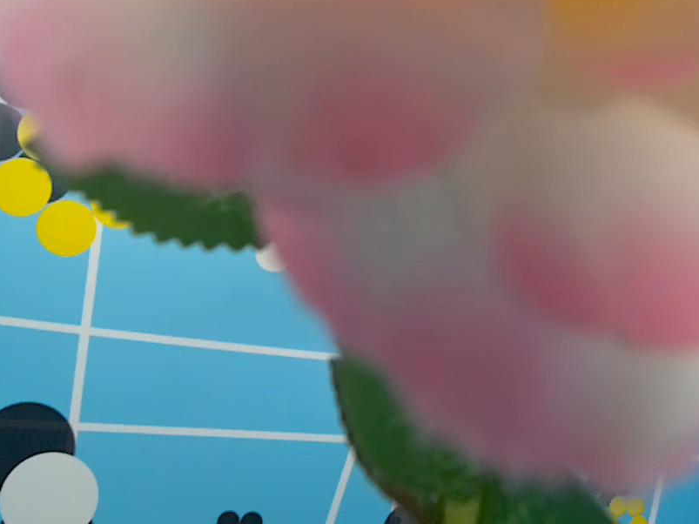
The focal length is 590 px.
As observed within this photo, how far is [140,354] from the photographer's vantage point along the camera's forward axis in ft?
1.300

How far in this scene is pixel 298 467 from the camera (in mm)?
419

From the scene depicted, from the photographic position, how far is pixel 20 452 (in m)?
0.401

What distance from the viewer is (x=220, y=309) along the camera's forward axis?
395 millimetres

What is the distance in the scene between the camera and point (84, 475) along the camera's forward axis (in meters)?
0.408

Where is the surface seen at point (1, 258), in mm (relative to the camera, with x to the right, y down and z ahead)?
(-201, -6, 379)

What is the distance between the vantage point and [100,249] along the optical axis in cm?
38.3

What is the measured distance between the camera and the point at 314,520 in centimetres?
42.7

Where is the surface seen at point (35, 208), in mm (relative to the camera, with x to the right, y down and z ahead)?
(-182, -33, 375)

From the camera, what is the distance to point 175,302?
39.2cm

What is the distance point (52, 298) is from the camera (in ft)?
1.266

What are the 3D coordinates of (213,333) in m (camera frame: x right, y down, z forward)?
(-0.083, 0.040, 0.398)
